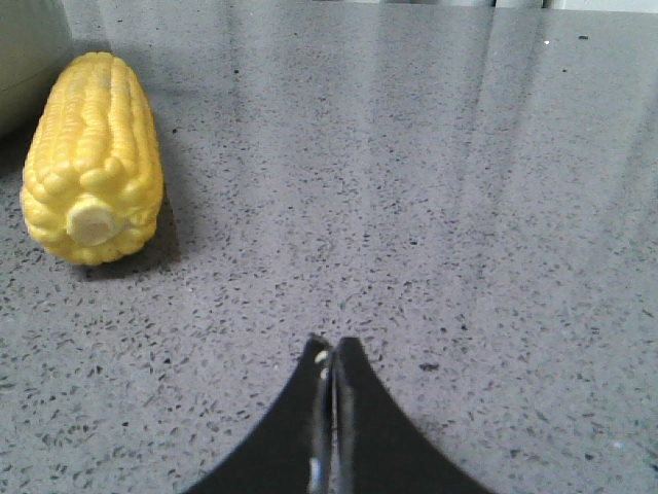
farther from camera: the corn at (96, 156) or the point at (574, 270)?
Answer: Farther: the point at (574, 270)
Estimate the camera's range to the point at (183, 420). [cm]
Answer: Somewhere near 14.8 centimetres.
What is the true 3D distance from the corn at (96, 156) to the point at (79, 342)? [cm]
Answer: Just about 6.3 centimetres.
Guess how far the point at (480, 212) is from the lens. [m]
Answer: That's 0.237 metres.
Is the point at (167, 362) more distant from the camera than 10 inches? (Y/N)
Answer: N.
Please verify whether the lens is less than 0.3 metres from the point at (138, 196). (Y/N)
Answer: Y.
